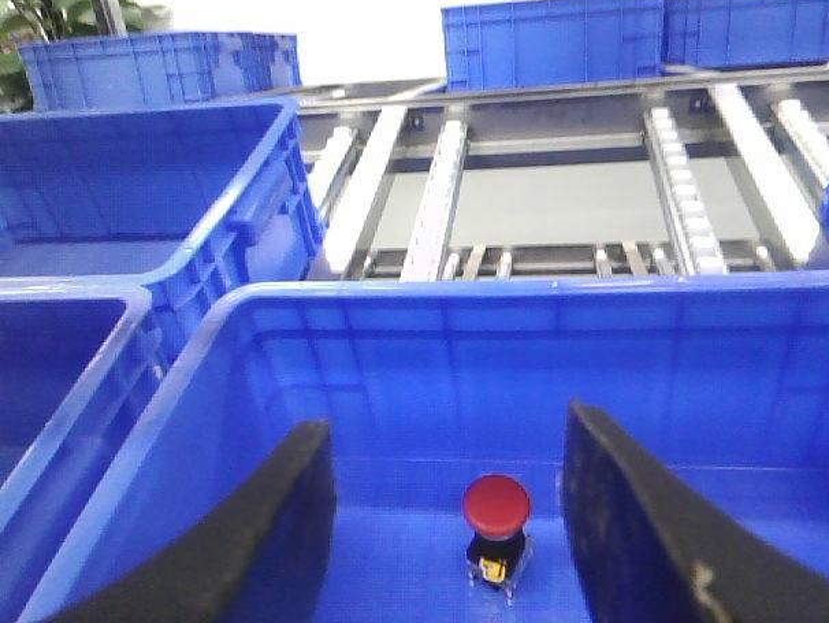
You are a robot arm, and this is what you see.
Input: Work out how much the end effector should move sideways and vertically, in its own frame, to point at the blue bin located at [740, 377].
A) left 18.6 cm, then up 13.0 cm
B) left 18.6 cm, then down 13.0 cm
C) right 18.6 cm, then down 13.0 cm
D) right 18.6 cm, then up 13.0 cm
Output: C)
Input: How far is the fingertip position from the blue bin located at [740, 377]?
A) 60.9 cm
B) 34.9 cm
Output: B)
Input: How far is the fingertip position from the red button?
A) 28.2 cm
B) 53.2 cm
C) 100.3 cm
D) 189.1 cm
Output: A)
